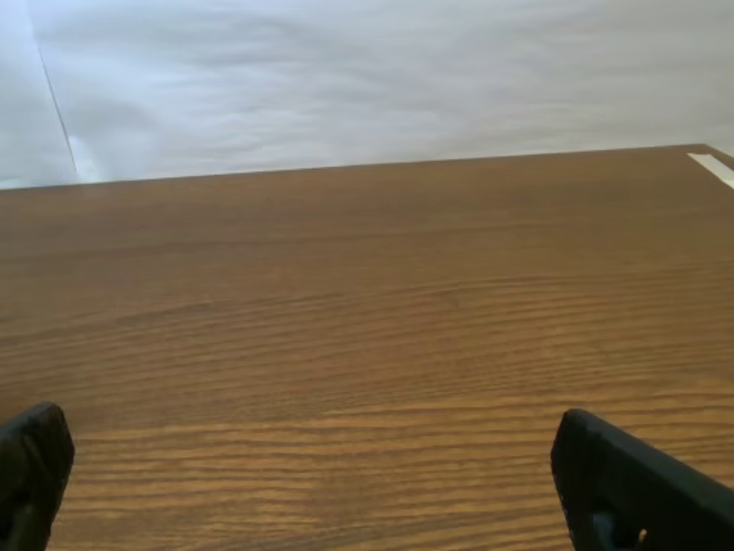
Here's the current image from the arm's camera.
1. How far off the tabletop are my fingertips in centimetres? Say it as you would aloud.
Sixteen centimetres
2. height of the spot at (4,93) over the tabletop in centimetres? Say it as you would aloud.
Eleven centimetres
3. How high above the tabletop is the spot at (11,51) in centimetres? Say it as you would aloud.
Fifteen centimetres
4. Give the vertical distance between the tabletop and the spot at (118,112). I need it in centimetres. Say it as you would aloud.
Eight centimetres
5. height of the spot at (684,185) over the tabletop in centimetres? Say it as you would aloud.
Zero centimetres
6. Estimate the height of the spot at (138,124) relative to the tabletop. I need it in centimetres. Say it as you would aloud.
Seven centimetres
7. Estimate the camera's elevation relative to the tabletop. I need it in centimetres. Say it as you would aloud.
Twenty-four centimetres
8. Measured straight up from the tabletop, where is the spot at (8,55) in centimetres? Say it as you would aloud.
Fifteen centimetres
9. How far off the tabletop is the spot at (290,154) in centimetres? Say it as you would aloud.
Two centimetres
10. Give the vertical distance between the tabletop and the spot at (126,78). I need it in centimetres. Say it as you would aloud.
Twelve centimetres
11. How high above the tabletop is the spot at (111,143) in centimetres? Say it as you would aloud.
Five centimetres
